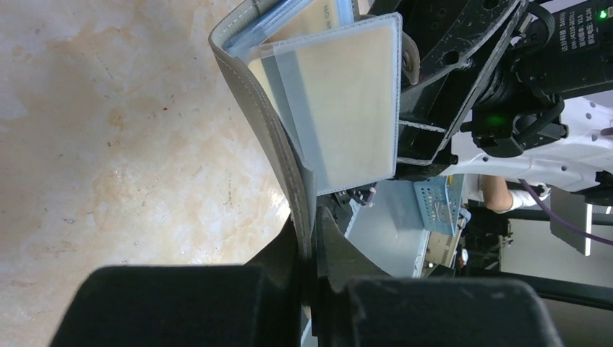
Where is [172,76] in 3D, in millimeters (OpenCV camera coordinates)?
(-112, -78, 249)

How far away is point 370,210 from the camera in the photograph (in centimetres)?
58.9

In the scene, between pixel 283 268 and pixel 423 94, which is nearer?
pixel 283 268

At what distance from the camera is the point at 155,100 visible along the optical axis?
0.237 meters

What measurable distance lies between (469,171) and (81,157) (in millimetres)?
439

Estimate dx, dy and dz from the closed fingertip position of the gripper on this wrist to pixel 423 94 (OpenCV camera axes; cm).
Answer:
(6.7, -6.7, 3.8)

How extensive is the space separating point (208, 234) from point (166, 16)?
0.184m

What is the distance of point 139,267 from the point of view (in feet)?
0.112

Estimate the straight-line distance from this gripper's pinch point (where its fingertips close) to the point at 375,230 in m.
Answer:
0.482

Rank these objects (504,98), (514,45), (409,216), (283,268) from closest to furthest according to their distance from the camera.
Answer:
(283,268) < (514,45) < (504,98) < (409,216)

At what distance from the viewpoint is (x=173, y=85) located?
250 mm

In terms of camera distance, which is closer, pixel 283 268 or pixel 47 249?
pixel 283 268

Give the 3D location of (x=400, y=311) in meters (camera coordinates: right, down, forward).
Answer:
(0.009, 0.014, 0.031)

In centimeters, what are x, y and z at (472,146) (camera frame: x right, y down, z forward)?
(21.3, -3.6, 41.2)

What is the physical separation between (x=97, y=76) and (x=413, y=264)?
0.815m

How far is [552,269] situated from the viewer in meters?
3.684

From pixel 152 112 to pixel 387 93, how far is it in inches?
7.20

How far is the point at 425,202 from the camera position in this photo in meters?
0.841

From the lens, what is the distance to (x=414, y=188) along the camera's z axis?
83.1 centimetres

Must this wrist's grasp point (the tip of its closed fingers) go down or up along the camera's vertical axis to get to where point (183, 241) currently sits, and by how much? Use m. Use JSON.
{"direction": "down", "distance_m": 0.038}

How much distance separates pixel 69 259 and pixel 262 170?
0.614 feet

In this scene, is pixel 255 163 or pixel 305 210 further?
pixel 255 163

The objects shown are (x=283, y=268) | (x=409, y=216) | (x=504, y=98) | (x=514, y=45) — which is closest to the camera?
(x=283, y=268)

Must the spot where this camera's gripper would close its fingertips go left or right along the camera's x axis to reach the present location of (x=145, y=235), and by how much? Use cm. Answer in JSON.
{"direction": "left", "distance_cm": 12.4}

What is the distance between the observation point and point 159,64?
24.0 cm

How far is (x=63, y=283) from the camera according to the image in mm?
189

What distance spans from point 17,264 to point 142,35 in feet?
0.548
